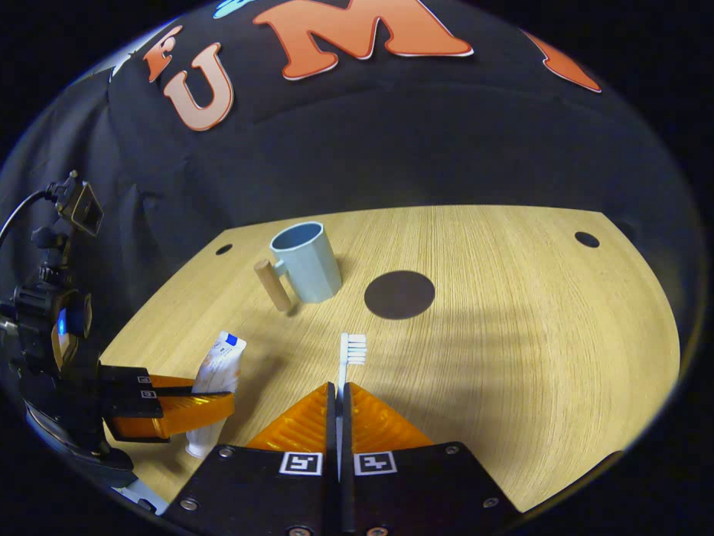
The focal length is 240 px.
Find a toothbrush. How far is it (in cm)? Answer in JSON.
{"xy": [351, 339], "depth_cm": 15.0}
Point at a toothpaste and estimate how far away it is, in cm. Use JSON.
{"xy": [219, 372], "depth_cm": 18.3}
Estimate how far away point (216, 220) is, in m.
0.673
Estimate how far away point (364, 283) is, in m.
0.330
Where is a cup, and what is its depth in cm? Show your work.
Position in the image: (300, 247)
Edges: (259, 279), (333, 254)
Apparent size = √((333 − 259)² + (279 − 254)²) = 78 px
Physical size ≈ 9.5 cm
Depth = focal length × physical size / apparent size = 240 × 9.5 / 78 = 29.2 cm
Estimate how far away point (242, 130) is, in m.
0.433
